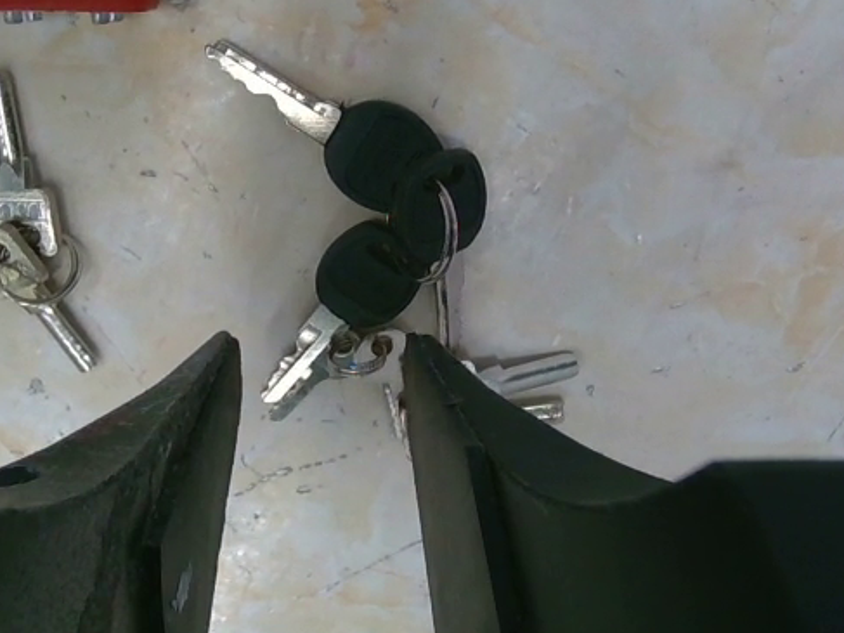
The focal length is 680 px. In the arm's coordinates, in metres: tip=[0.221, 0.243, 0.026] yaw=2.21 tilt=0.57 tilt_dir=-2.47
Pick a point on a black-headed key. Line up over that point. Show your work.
Black-headed key: pixel (364, 285)
Spot straight below the gripper: (327, 323)
Error right in the image ≈ 0.009 m
Error up in the image ≈ 0.012 m
Image right, in the arm's axes = (cos(yaw), sin(yaw)) = (cos(2.21), sin(2.21)) = (-0.597, 0.803)
Image up, in the arm's axes = (-sin(yaw), cos(yaw)) = (-0.803, -0.597)
Move = error right * image right + error up * image up = 0.009 * (-0.597, 0.803) + 0.012 * (-0.803, -0.597) = (-0.015, 0.000) m
New position = tip + move = (0.221, 0.243) + (-0.015, 0.000) = (0.206, 0.243) m
Length of the move = sqrt((-0.015)^2 + 0.000^2) = 0.015 m
Lined up before moving (within 0.02 m)? 0.015 < 0.02, so yes
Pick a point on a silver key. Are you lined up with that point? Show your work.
Silver key: pixel (305, 111)
Spot straight below the gripper: (327, 323)
Error right in the image ≈ -0.005 m
Error up in the image ≈ 0.051 m
Image right, in the arm's axes = (cos(yaw), sin(yaw)) = (cos(2.21), sin(2.21)) = (-0.597, 0.803)
Image up, in the arm's axes = (-sin(yaw), cos(yaw)) = (-0.803, -0.597)
Move = error right * image right + error up * image up = -0.005 * (-0.597, 0.803) + 0.051 * (-0.803, -0.597) = (-0.038, -0.034) m
New position = tip + move = (0.221, 0.243) + (-0.038, -0.034) = (0.183, 0.209) m
Length of the move = sqrt((-0.038)^2 + (-0.034)^2) = 0.051 m
Lined up (within 0.02 m)? 0.051 >= 0.02, so no
